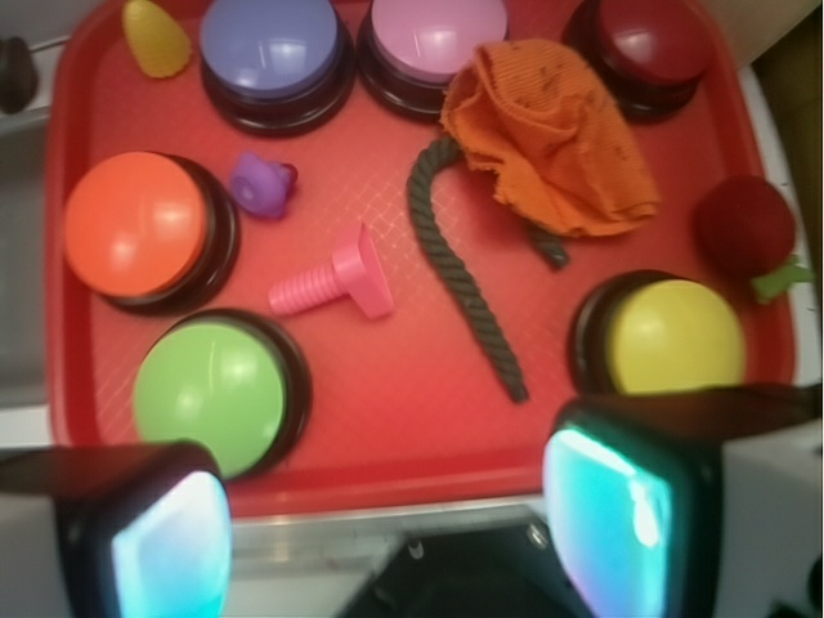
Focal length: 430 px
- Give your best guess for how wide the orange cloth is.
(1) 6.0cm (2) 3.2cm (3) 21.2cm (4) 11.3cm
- (4) 11.3cm
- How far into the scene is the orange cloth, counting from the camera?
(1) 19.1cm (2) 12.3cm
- (1) 19.1cm
